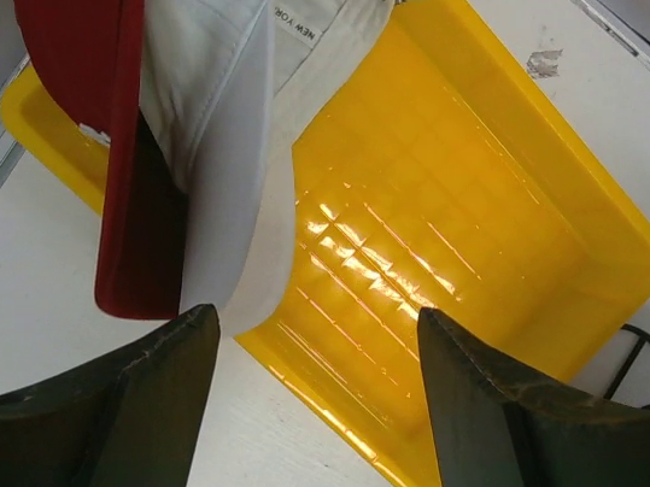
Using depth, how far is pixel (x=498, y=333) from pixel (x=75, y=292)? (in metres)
0.319 metres
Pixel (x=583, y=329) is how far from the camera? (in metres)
0.329 metres
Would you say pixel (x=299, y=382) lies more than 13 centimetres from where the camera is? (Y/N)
Y
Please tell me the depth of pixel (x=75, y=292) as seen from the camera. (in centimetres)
33.6 centimetres
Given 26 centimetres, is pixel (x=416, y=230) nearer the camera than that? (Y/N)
N
